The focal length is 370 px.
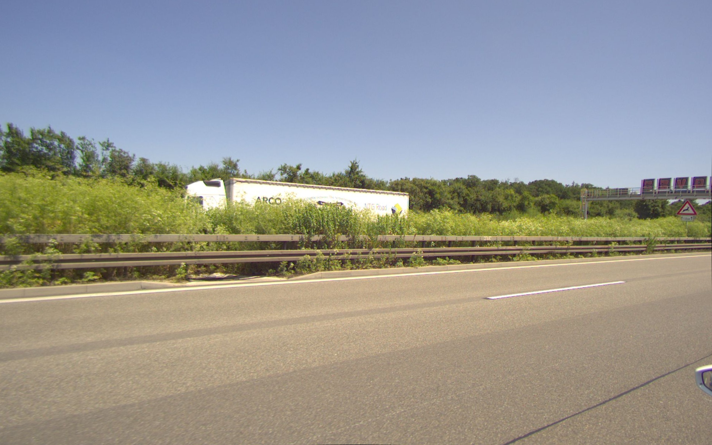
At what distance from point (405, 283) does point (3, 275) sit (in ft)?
28.1

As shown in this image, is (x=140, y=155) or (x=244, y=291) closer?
(x=244, y=291)

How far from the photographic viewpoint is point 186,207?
1050 cm

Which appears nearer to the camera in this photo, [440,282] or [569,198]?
[440,282]

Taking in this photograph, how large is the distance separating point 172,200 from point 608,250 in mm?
20976

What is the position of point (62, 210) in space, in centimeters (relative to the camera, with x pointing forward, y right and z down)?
(806, -654, -31)

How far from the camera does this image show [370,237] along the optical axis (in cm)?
1189

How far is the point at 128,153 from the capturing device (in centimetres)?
3075

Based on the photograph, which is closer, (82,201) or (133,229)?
(82,201)

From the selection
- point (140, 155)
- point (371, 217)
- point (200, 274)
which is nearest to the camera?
point (200, 274)

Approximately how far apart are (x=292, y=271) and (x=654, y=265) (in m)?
14.6

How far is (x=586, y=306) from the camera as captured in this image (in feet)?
22.7

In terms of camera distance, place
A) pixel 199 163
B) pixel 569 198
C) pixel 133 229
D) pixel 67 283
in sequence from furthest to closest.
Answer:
1. pixel 569 198
2. pixel 199 163
3. pixel 133 229
4. pixel 67 283

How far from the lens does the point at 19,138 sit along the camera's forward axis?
2697 centimetres

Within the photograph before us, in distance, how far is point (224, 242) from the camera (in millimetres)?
11225

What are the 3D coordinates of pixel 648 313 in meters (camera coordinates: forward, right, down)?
(6.54, 5.19, 1.52)

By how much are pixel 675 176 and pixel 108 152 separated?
68.7 meters

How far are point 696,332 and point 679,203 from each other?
91.7 feet

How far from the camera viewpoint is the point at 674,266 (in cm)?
1464

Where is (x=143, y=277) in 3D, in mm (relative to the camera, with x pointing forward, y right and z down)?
(8620, -5083, 1179)

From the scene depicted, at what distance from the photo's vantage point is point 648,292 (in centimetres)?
868

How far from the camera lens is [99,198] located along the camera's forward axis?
28.5ft

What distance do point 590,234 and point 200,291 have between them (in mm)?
19466
